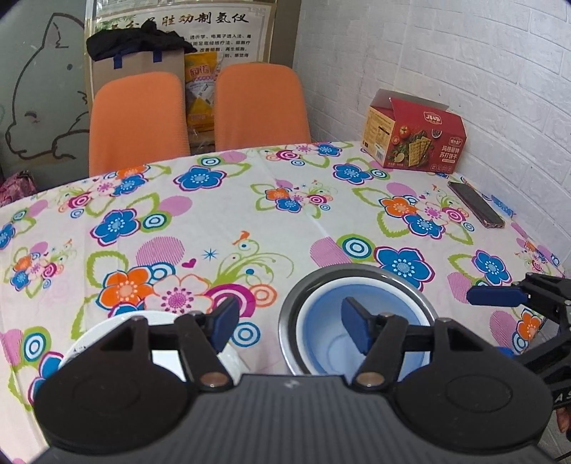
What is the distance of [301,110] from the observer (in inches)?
36.83

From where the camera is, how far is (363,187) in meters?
0.451

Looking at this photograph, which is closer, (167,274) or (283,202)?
(167,274)

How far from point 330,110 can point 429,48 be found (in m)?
0.545

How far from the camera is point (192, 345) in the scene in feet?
0.242

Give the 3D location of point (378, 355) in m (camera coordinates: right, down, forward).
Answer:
(0.024, 0.034, 0.069)

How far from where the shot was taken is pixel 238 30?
97.2 centimetres

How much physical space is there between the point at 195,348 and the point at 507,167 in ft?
2.194

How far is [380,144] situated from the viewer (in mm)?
520

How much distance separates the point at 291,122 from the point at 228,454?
1.017 m

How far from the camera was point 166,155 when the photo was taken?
75.9cm

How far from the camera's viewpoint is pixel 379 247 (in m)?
0.334

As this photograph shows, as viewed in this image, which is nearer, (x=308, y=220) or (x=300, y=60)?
(x=308, y=220)

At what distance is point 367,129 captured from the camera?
568mm

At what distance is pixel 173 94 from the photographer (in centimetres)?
69.1

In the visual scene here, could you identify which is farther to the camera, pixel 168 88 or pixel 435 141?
pixel 168 88

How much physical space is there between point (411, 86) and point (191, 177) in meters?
0.653

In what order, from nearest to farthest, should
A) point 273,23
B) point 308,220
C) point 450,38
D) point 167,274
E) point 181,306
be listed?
point 181,306 → point 167,274 → point 308,220 → point 450,38 → point 273,23

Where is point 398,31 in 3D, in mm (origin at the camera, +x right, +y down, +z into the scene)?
(317, -632, 585)

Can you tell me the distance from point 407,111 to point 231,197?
15.24 inches

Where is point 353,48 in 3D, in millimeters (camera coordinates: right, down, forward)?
(217, -695, 782)

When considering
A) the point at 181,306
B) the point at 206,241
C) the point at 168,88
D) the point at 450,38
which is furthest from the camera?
the point at 168,88

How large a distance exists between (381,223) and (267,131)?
2.257 feet
